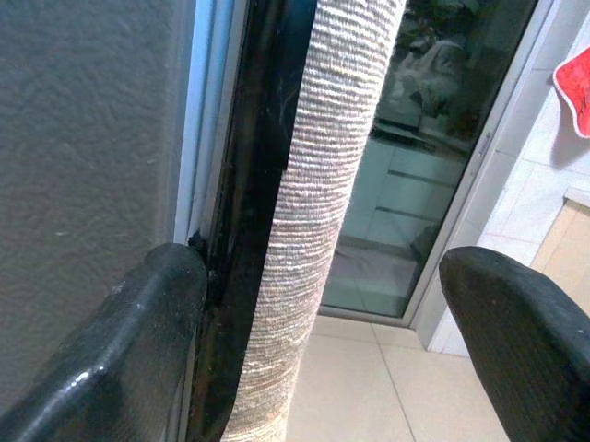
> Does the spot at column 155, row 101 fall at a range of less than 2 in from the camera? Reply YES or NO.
NO
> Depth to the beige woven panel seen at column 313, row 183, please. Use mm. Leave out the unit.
89
